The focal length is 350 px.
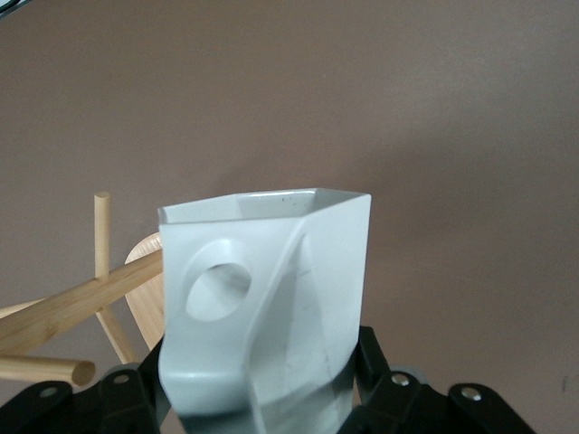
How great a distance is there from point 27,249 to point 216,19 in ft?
1.167

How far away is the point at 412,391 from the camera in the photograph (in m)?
0.105

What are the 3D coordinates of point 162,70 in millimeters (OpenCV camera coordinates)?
(-149, -172, 399)

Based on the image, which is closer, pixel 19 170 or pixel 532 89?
pixel 532 89

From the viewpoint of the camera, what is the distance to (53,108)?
0.409 metres

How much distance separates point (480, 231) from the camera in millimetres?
401

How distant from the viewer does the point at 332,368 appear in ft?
0.445

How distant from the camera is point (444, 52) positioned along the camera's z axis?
0.385 metres

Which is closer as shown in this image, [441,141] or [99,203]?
[99,203]

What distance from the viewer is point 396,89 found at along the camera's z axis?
0.390m

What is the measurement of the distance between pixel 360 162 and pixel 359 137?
0.027m

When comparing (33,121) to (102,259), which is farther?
(33,121)

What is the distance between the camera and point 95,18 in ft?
1.304

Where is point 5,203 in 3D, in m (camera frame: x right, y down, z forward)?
(-0.347, -0.021, 0.421)

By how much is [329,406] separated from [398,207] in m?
0.296

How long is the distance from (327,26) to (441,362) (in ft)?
1.345

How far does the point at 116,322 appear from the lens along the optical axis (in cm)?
27.2
